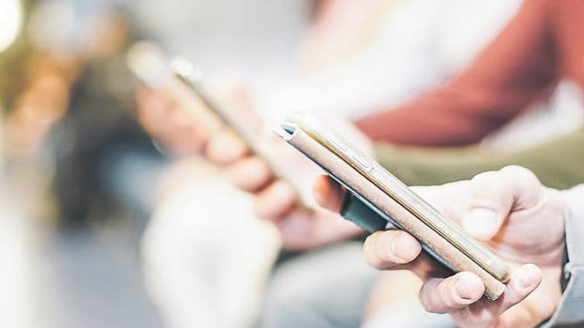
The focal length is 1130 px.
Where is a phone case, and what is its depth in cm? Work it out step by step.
Pixel: (391, 210)
Edges: (284, 131), (502, 293)
Size in the image = √((502 − 284)² + (293 − 131)²) = 272 px
Real size ≈ 14.6 cm
Depth = focal length × real size ÷ size in the image = 1130 × 14.6 ÷ 272 = 60.7 cm
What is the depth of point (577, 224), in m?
0.66
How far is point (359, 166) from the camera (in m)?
0.60
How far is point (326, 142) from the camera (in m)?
0.59
